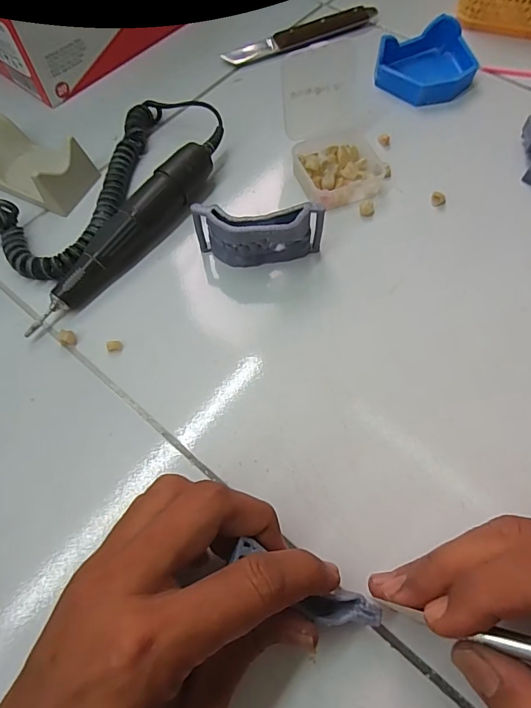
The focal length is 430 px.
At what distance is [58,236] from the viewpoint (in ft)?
1.05

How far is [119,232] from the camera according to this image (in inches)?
10.99

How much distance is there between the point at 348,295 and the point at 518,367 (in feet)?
0.36

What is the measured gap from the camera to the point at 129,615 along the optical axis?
143 mm

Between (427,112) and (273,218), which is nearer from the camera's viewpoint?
(273,218)

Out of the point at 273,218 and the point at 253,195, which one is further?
the point at 253,195

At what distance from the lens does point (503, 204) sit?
316mm

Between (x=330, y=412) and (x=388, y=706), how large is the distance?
0.451 ft

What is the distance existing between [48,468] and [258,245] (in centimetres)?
25.5

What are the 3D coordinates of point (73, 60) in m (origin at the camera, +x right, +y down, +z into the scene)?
(-0.157, -0.239, 0.351)

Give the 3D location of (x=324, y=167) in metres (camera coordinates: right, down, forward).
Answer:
(0.043, -0.136, 0.317)

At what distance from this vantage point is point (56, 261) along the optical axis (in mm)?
282

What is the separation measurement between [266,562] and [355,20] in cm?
45.3

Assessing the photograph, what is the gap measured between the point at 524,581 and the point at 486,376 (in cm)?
14.0

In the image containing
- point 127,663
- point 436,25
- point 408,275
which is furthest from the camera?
point 436,25

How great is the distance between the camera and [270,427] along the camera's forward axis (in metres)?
0.25

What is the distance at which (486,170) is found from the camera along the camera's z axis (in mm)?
330

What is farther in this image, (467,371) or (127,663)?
(467,371)

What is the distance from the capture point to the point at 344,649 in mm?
204

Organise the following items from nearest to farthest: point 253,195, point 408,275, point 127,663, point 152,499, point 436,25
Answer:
point 127,663, point 152,499, point 408,275, point 253,195, point 436,25

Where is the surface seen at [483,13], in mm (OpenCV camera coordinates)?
(192, -300, 387)

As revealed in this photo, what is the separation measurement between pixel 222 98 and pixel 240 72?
3.5 centimetres

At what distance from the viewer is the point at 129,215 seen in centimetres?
28.3
